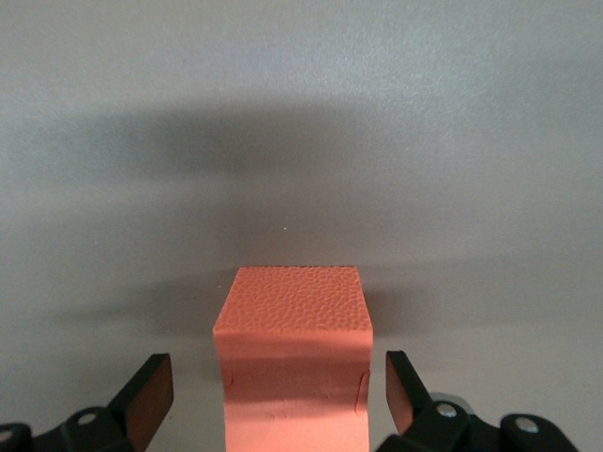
Query: I'd like the distance from the camera to the surface at (384, 76). Roughly is fine.
Result: approx. 15 centimetres
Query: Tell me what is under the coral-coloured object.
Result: A plain grey surface.
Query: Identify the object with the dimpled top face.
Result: It is a rectangular block.
Query: What depth does the camera see the surface at (561, 294) at? Roughly is fine.
Result: approx. 17 centimetres
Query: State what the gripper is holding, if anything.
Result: The gripper isn't holding anything; its jaws are open with gaps on both sides of the block.
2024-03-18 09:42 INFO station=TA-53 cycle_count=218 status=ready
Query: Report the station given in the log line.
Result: The station is TA-53.
Query: the orange block seen at (292, 367) or the surface at (419, 368) nearer to camera
Result: the orange block seen at (292, 367)
